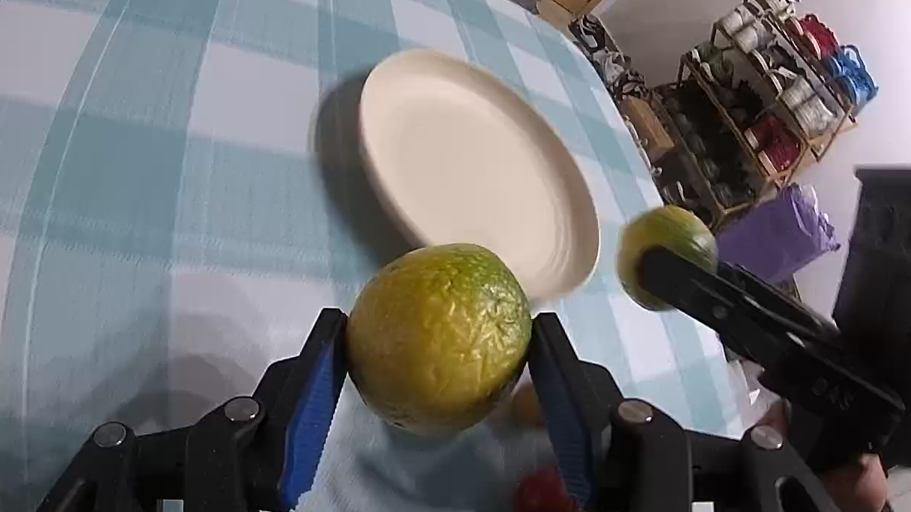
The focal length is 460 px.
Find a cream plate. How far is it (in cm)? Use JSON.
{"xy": [465, 163], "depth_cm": 34.2}
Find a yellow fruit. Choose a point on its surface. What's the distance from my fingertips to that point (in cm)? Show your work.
Where the fingertips would meet: at (437, 323), depth ~ 13.1 cm
Yellow fruit: at (440, 325), depth ~ 9.5 cm
Ahead = object depth - fingertip depth = 9.5 - 13.1 = -3.6 cm
Right of the fingertips ~ 0.1 cm
Down from the fingertips ~ -0.9 cm
Total distance = sqrt(ahead**2 + right**2 + down**2) = sqrt((-3.6)**2 + 0.1**2 + (-0.9)**2) = 3.7 cm
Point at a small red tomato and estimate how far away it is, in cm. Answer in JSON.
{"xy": [540, 498], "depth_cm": 19.7}
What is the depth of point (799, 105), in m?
1.389
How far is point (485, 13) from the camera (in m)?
0.551
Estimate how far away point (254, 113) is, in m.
0.257
